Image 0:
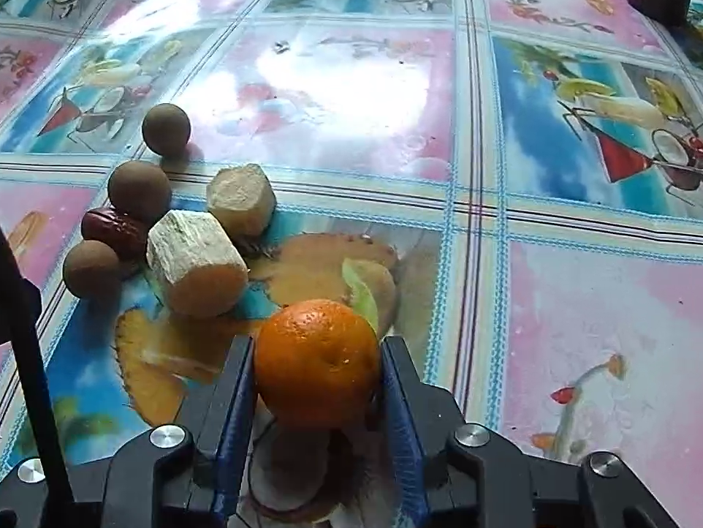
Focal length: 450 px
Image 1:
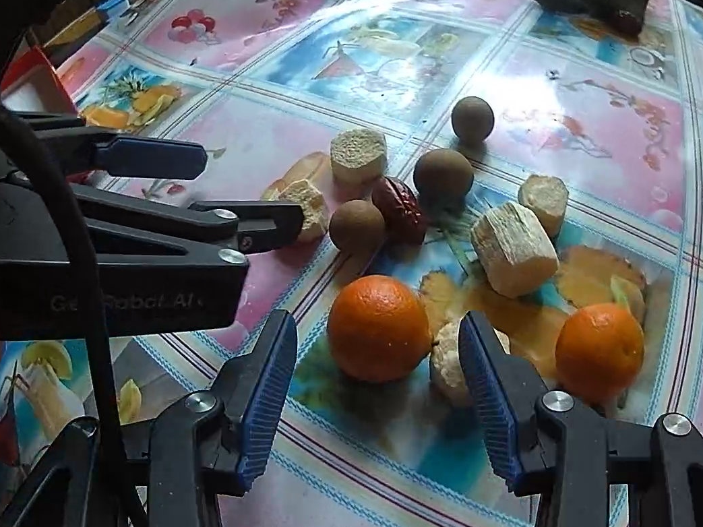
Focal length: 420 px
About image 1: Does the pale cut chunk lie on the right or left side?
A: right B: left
A: right
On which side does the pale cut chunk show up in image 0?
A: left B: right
A: left
